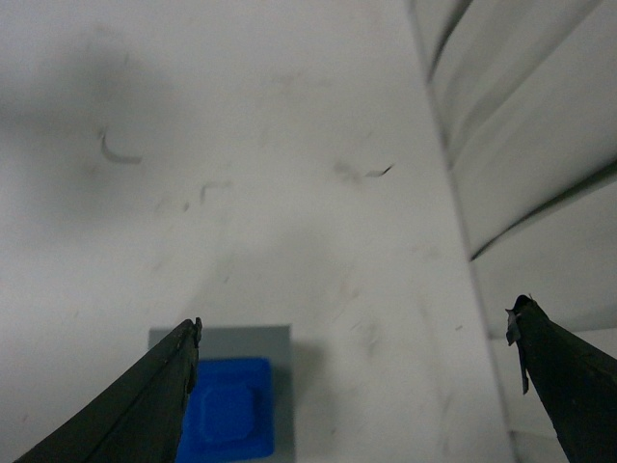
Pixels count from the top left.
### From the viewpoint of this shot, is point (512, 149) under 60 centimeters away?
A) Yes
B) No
A)

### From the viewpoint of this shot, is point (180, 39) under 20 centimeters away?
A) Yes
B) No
B)

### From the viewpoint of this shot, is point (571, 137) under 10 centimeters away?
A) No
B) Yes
A)

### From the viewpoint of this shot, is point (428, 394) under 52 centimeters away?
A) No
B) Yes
B)

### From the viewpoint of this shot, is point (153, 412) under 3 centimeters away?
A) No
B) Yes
A)

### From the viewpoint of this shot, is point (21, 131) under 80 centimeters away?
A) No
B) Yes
B)

